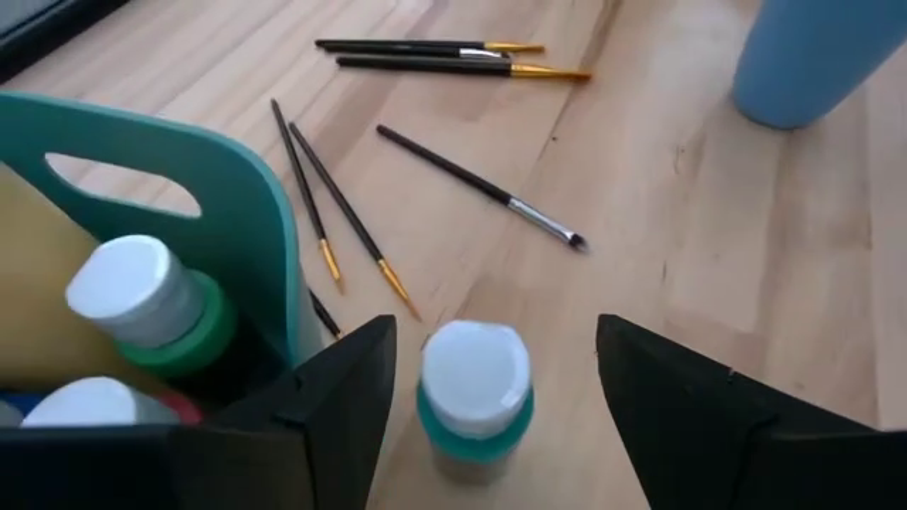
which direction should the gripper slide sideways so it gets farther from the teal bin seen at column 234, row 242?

right

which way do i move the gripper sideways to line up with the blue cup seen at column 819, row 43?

right

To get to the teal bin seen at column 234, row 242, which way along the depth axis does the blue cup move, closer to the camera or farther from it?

closer

